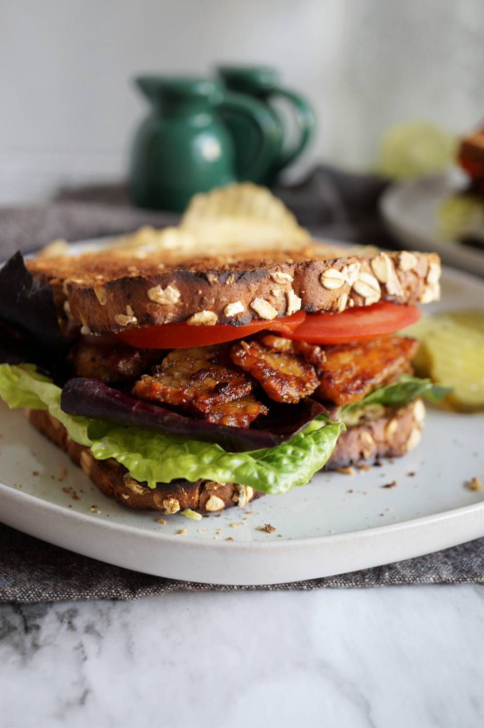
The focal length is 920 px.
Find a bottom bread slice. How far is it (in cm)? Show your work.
Position in the image: (229, 496)
Endpoints: (92, 478), (418, 440)
Span in the image = √((418 − 92)² + (478 − 440)²) = 328 px
True span ≈ 9.7 cm
Distance from the camera = focal length × true span / span in the image = 920 × 9.7 / 328 = 27.2 cm
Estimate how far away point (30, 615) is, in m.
0.237
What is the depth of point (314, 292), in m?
0.273
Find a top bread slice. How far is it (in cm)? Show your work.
Position in the image: (230, 284)
Endpoints: (35, 278), (439, 275)
Span in the image = √((439 − 35)² + (278 − 275)²) = 404 px
True span ≈ 12.0 cm
Distance from the camera = focal length × true span / span in the image = 920 × 12.0 / 404 = 27.3 cm
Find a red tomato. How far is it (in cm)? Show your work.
Position in the image: (204, 333)
Endpoints: (117, 337), (304, 320)
Span in the image = √((304 − 117)² + (337 − 320)²) = 188 px
True span ≈ 5.3 cm
Distance from the camera = focal length × true span / span in the image = 920 × 5.3 / 188 = 25.9 cm
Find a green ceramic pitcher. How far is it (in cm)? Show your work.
Position in the image: (198, 141)
Endpoints: (131, 165), (272, 115)
Span in the image = √((272 − 131)² + (165 − 115)²) = 150 px
True span ≈ 8.1 cm
Distance from the camera = focal length × true span / span in the image = 920 × 8.1 / 150 = 49.7 cm
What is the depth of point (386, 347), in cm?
30.2
